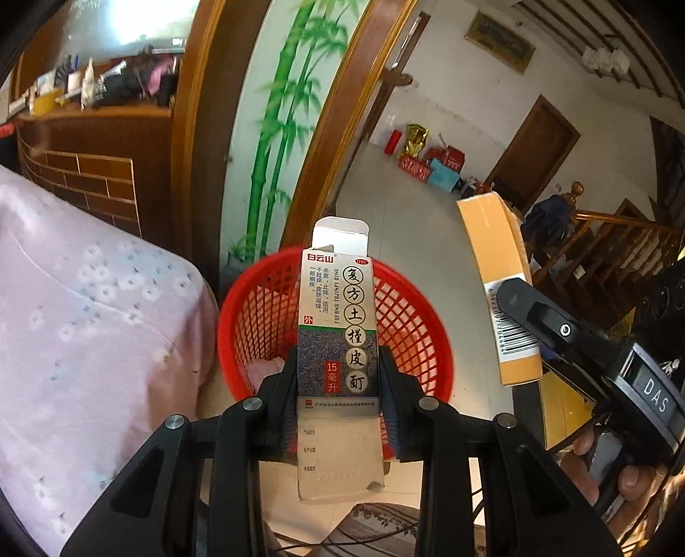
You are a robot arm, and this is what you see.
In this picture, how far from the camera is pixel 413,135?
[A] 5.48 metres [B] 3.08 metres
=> B
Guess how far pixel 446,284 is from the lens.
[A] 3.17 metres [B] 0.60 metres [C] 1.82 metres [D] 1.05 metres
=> C
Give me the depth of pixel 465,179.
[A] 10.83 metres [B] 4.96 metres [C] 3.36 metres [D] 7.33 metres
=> C
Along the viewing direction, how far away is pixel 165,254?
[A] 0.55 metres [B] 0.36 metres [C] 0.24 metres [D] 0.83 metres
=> C
